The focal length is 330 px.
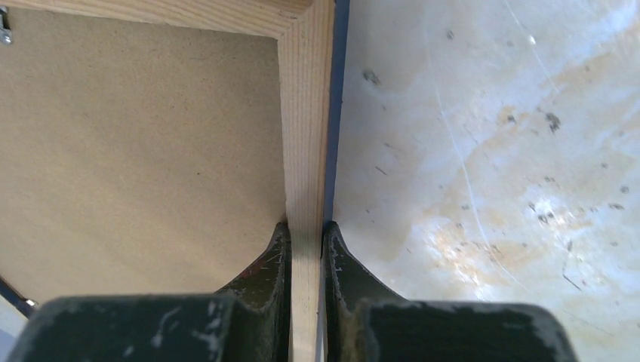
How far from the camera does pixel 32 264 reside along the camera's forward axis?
29.3cm

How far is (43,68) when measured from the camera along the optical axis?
13.6 cm

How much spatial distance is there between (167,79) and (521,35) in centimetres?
11.6

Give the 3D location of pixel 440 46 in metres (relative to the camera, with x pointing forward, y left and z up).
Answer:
(0.094, -0.035, 0.040)

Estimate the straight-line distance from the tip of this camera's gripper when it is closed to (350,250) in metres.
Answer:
0.026

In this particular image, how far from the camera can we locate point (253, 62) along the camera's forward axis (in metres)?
0.108

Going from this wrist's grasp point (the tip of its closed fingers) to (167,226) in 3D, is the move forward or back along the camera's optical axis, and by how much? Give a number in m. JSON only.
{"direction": "forward", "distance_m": 0.037}

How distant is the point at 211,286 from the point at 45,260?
0.175 m

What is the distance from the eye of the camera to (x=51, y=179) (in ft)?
0.625

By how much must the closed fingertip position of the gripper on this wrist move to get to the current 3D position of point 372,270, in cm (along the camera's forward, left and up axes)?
(1.8, -3.1, -2.4)

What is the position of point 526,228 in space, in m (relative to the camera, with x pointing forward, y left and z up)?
(0.125, -0.080, -0.018)

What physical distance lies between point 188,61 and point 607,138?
0.137 meters

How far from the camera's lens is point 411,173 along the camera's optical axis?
12.4 centimetres

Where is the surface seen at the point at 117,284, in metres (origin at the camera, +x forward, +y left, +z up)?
(0.262, 0.165, -0.083)

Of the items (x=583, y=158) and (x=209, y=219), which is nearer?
(x=583, y=158)

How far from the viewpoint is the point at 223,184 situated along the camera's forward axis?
5.90 inches

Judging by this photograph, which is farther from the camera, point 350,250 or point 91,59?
point 350,250

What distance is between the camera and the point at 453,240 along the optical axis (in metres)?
0.139

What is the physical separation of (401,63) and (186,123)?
8.6 centimetres

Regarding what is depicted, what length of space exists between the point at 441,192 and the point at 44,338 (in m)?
0.121

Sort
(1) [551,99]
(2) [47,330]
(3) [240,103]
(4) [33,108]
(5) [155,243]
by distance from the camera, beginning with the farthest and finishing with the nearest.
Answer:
(5) [155,243] → (4) [33,108] → (3) [240,103] → (1) [551,99] → (2) [47,330]

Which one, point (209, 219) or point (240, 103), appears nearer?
point (240, 103)

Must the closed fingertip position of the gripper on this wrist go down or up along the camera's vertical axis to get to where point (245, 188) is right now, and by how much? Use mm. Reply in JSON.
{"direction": "up", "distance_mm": 18}

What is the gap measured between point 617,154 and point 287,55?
106 millimetres

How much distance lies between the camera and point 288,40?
0.313 ft

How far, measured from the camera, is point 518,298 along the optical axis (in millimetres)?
151

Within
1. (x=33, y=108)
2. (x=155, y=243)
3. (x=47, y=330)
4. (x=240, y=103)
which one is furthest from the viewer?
(x=155, y=243)
